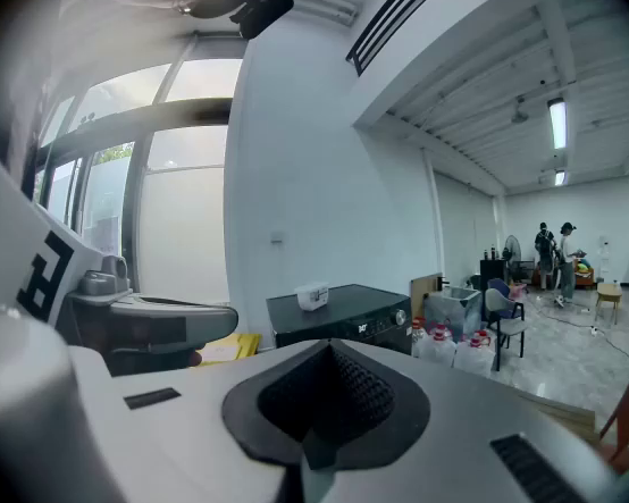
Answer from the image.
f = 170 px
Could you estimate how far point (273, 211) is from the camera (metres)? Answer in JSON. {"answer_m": 1.260}
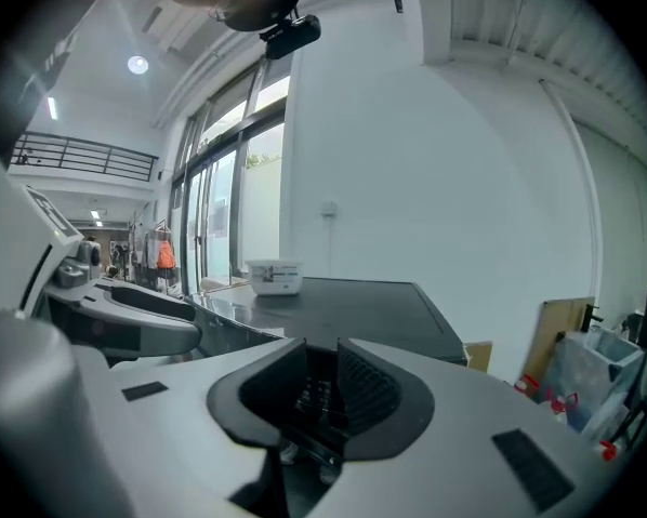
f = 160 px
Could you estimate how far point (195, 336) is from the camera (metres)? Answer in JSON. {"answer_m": 0.108}
